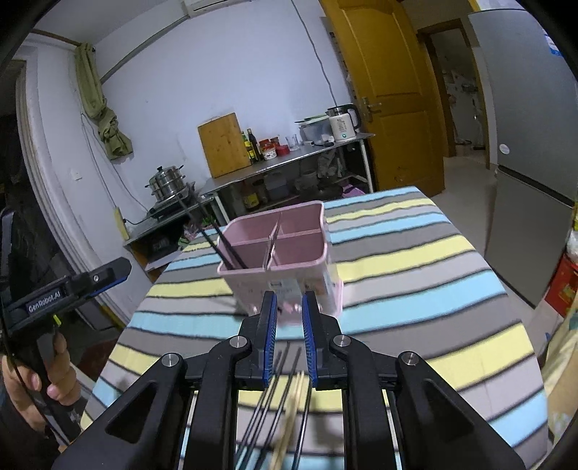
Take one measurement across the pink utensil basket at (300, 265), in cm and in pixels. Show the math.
True size ≈ 16.6 cm
Opposite edges: (266, 211), (289, 323)
Apparent size = sqrt((289 - 266)^2 + (323 - 211)^2) = 114 px
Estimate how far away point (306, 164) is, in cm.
169.1
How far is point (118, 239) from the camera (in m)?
1.178
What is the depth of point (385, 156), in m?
1.477
